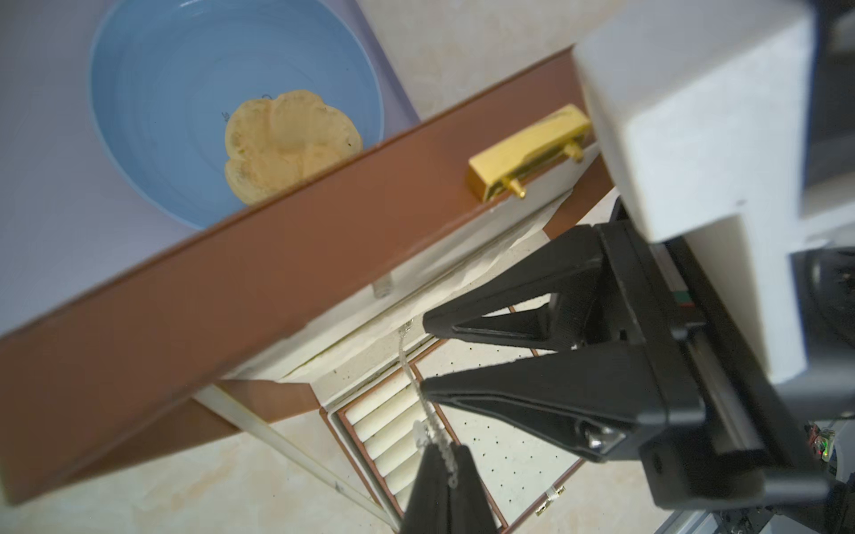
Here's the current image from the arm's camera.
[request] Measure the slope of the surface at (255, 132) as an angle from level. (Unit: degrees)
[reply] approx. 11°
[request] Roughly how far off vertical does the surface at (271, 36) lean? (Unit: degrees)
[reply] approx. 79°
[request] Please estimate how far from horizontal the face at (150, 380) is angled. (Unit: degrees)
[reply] approx. 13°
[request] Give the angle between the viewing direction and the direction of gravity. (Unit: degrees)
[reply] approx. 15°
